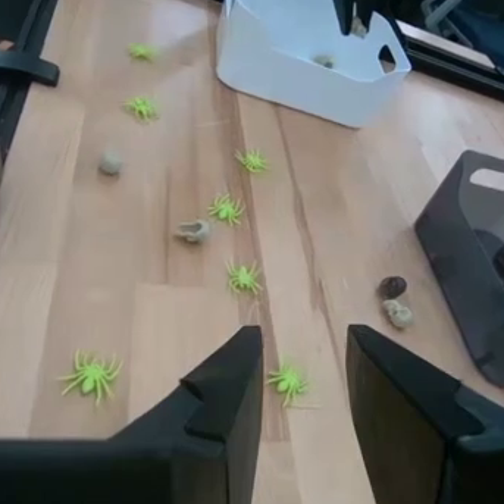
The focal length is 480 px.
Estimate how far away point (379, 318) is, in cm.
36.9
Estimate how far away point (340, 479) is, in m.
0.274
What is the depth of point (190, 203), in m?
0.367
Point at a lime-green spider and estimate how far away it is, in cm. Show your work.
Position in the image: (96, 375)
Endpoints: (84, 394), (94, 357)
Size in pixels = sqrt((94 - 84)**2 + (394 - 357)**2) = 38 px
Actual size ~ 2.1 cm
Distance = focal length * actual size / size in pixels = 480 * 2.1 / 38 = 26.5 cm
